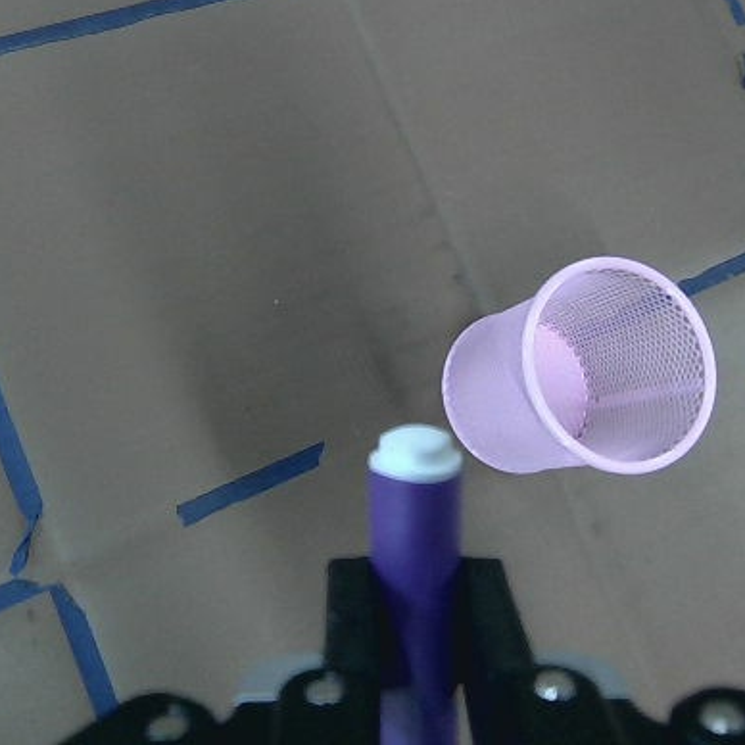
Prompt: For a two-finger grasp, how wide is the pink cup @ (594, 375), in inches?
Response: I'd say 3.3 inches.

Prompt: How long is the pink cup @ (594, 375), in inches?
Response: It's about 4.9 inches long.

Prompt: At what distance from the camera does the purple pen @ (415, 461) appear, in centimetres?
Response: It's about 14.4 centimetres away.

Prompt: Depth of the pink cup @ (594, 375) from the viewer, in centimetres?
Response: Around 46.0 centimetres.

